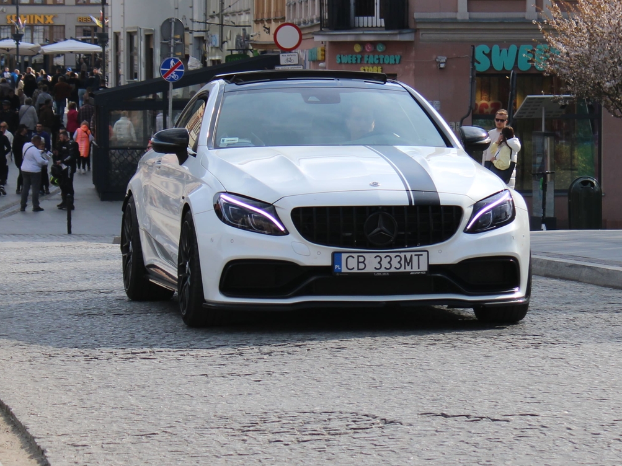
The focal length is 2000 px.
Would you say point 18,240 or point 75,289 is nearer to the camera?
point 75,289

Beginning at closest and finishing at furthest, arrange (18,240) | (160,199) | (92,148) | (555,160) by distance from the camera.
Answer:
(160,199)
(18,240)
(555,160)
(92,148)

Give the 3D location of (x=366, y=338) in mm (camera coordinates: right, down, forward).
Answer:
(321, 608, 11480)

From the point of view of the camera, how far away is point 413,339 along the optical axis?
37.4 ft

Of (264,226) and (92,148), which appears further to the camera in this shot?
(92,148)

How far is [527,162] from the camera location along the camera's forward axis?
42.5 m

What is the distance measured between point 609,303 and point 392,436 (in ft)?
19.2

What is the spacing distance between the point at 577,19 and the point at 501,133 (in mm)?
14472

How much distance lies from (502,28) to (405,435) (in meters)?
39.1

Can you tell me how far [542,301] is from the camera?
13.8 m

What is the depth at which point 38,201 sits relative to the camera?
45395mm

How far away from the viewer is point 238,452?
305 inches

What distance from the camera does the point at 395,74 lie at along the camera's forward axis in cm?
4834

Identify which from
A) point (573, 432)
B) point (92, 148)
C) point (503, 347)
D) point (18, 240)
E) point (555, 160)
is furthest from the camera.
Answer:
point (92, 148)

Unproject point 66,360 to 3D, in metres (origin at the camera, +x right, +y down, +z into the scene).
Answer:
(-1.32, 0.69, 10.85)

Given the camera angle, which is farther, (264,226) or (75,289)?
(75,289)

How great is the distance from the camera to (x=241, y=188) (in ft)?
38.2

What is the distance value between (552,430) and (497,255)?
12.0 ft

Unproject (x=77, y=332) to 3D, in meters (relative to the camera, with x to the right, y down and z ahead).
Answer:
(-1.42, 0.61, 12.29)

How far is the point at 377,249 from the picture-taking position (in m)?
11.5

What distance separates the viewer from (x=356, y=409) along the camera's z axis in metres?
8.73

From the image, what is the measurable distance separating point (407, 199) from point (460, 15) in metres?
35.3

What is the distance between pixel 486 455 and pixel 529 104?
127 ft
